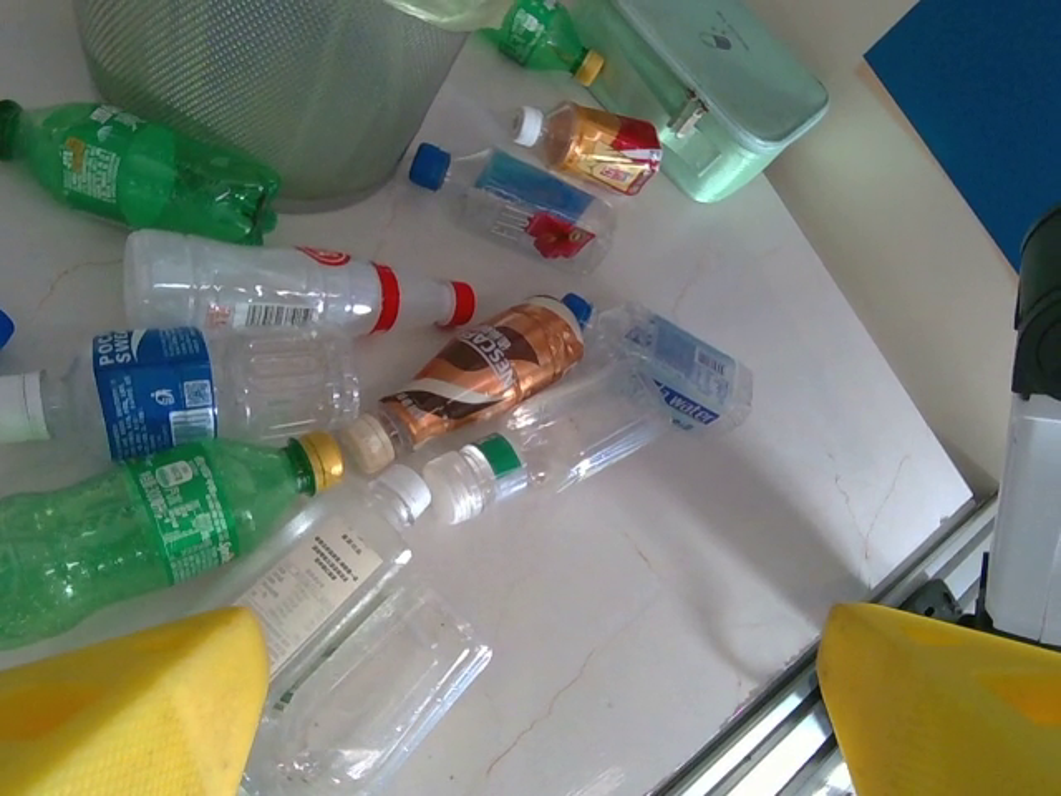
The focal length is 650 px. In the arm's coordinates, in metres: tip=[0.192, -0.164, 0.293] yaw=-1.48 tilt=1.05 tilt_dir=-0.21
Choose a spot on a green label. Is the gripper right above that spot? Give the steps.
Green label: pixel (183, 496)
Where the gripper would land: (285, 731)
Gap right in the image ≈ -0.061 m
Gap up in the image ≈ 0.088 m
Image right, in the arm's axes = (cos(yaw), sin(yaw)) = (cos(-1.48), sin(-1.48)) = (0.091, -0.996)
Image up, in the arm's axes = (-sin(yaw), cos(yaw)) = (0.996, 0.091)
Move = gap right × image right + gap up × image up = -0.061 × (0.091, -0.996) + 0.088 × (0.996, 0.091) = (0.082, 0.069) m
Goal = tip + move = (0.192, -0.164) + (0.082, 0.069) = (0.274, -0.095) m
Distance to move = √(0.082² + 0.069²) = 0.107 m
Lined up (within 0.02 m)? 0.107 ≥ 0.02, so no
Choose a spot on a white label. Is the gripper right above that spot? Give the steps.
White label: pixel (295, 597)
Where the gripper would land: (285, 731)
Gap right in the image ≈ -0.007 m
Gap up in the image ≈ 0.052 m
Image right, in the arm's axes = (cos(yaw), sin(yaw)) = (cos(-1.48), sin(-1.48)) = (0.091, -0.996)
Image up, in the arm's axes = (-sin(yaw), cos(yaw)) = (0.996, 0.091)
Move = gap right × image right + gap up × image up = -0.007 × (0.091, -0.996) + 0.052 × (0.996, 0.091) = (0.051, 0.012) m
Goal = tip + move = (0.192, -0.164) + (0.051, 0.012) = (0.243, -0.152) m
Distance to move = √(0.051² + 0.012²) = 0.052 m
Lined up (within 0.02 m)? 0.052 ≥ 0.02, so no
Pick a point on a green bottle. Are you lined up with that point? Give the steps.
Green bottle: pixel (120, 166)
Where the gripper would land: (285, 731)
Gap right in the image ≈ -0.134 m
Gap up in the image ≈ 0.261 m
Image right, in the arm's axes = (cos(yaw), sin(yaw)) = (cos(-1.48), sin(-1.48)) = (0.091, -0.996)
Image up, in the arm's axes = (-sin(yaw), cos(yaw)) = (0.996, 0.091)
Move = gap right × image right + gap up × image up = -0.134 × (0.091, -0.996) + 0.261 × (0.996, 0.091) = (0.248, 0.157) m
Goal = tip + move = (0.192, -0.164) + (0.248, 0.157) = (0.440, -0.007) m
Distance to move = √(0.248² + 0.157²) = 0.294 m
Lined up (within 0.02 m)? 0.294 ≥ 0.02, so no
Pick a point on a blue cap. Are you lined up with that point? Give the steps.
Blue cap: pixel (428, 169)
Where the gripper would land: (285, 731)
Gap right in the image ≈ 0.035 m
Gap up in the image ≈ 0.365 m
Image right, in the arm's axes = (cos(yaw), sin(yaw)) = (cos(-1.48), sin(-1.48)) = (0.091, -0.996)
Image up, in the arm's axes = (-sin(yaw), cos(yaw)) = (0.996, 0.091)
Move = gap right × image right + gap up × image up = 0.035 × (0.091, -0.996) + 0.365 × (0.996, 0.091) = (0.367, -0.002) m
Goal = tip + move = (0.192, -0.164) + (0.367, -0.002) = (0.559, -0.166) m
Distance to move = √(0.367² + (-0.002)²) = 0.367 m
Lined up (within 0.02 m)? 0.367 ≥ 0.02, so no
